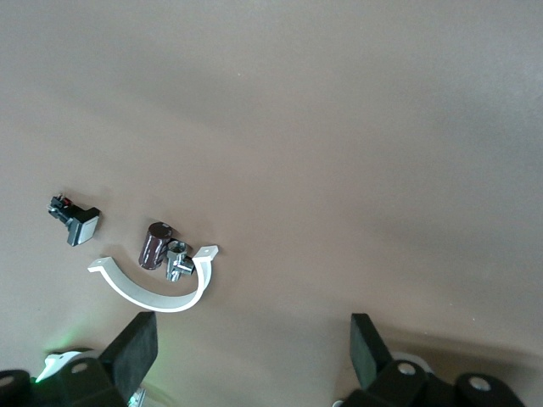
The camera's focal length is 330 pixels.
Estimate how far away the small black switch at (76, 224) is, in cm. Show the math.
Real span ≈ 6.0 cm
Opposite edges: (50, 214), (94, 231)
Apparent span = √((94 − 50)² + (231 − 214)²) = 47 px
Distance from the camera = focal length × real span ÷ apparent span = 330 × 6.0 ÷ 47 = 42.1 cm
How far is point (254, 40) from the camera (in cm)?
29.2
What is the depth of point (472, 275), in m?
0.365
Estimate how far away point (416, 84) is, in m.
0.284
